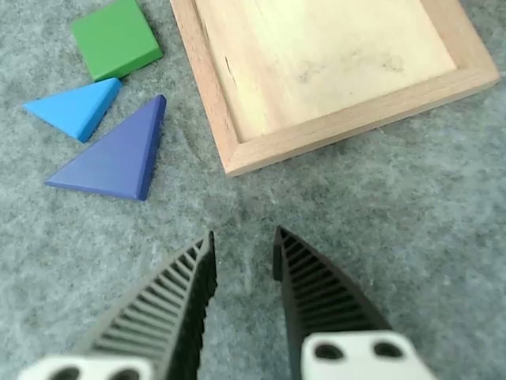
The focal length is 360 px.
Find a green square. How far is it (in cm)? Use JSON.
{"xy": [115, 38], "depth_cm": 15.9}
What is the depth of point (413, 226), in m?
0.135
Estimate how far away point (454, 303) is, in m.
0.129
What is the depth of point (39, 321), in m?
0.151
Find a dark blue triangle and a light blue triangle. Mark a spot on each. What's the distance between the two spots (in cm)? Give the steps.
Dark blue triangle: at (114, 155), depth: about 15.1 cm
Light blue triangle: at (75, 108), depth: about 15.8 cm
Difference in the image plane: about 2.9 cm
Depth difference = 15.8 - 15.1 = 0.7 cm
Total distance = sqrt(difference in the image plane^2 + depth difference^2) = sqrt(2.9^2 + 0.7^2) = 3.0 cm
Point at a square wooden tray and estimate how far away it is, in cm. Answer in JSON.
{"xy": [229, 119], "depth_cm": 14.5}
